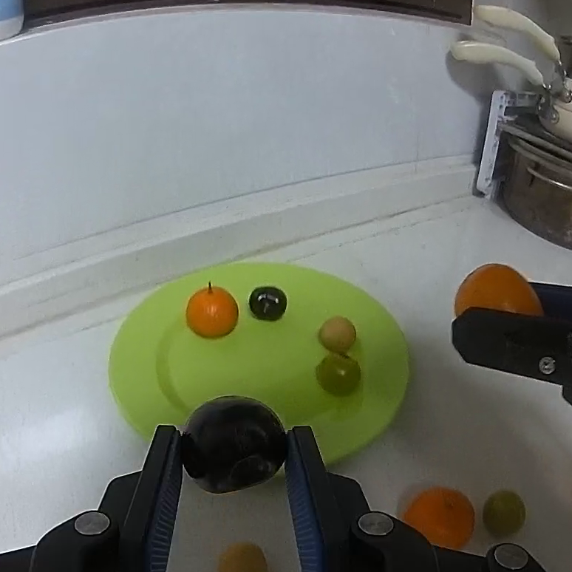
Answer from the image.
Camera-to-dark fruit at (268, 303) range, in centimetres? Number only.
=> 35.6
Please work out how wide the small tangerine is. Answer in centimetres. Number only.
=> 4.1
As seen in the photo, which lies farther from the camera: the green plate or the green fruit at (502, 511)?
=> green plate
Which is nearest the camera out of the dark plum and the tan fruit at (336, 332)?
=> dark plum
hey which is further back, the small tangerine or the rack
=> rack
